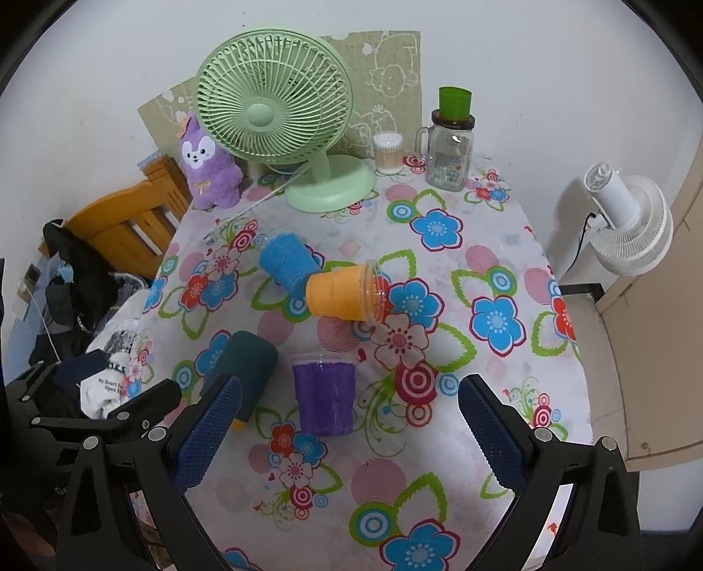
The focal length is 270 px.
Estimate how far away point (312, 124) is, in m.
0.280
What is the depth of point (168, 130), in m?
0.422
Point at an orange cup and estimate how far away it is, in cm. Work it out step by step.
Position in the image: (345, 293)
Opposite edges: (342, 267), (348, 321)
Span in the image = sqrt((348 - 342)^2 + (321 - 267)^2) = 54 px
Real span ≈ 6.2 cm
Distance = focal length * real span / span in the image = 270 * 6.2 / 54 = 31.0 cm
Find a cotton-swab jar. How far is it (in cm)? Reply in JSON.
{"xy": [389, 151], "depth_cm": 44.3}
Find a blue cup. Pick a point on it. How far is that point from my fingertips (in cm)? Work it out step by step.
Where the fingertips would meet: pixel (351, 374), depth ≈ 12.9 cm
Blue cup: pixel (288, 263), depth ≈ 33.5 cm
Forward = object depth - fingertip depth = 33.5 - 12.9 = 20.6 cm
Right of the fingertips ≈ -7.8 cm
Down from the fingertips ≈ -8.3 cm
Distance = sqrt(forward^2 + right^2 + down^2) = sqrt(20.6^2 + (-7.8)^2 + (-8.3)^2) = 23.5 cm
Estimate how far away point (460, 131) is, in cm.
33.6
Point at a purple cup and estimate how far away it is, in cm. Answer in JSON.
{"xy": [324, 393], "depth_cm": 24.1}
